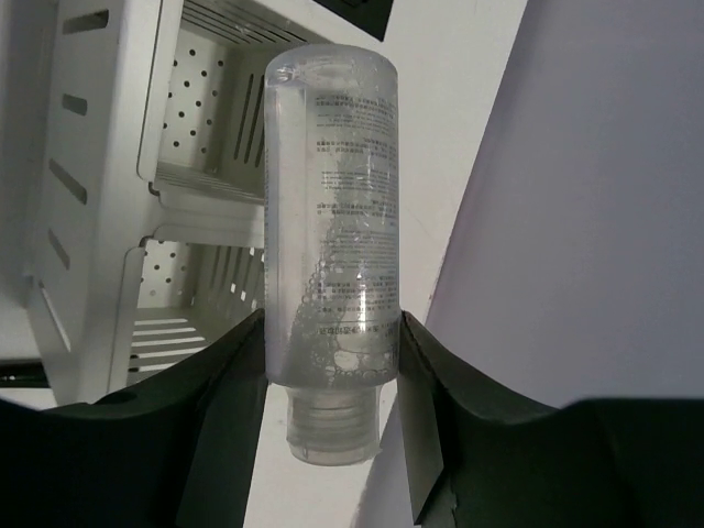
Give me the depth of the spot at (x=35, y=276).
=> 0.230 m
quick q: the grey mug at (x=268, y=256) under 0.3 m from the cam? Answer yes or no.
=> There isn't a grey mug in this view.
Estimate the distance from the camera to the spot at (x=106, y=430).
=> 0.048 m
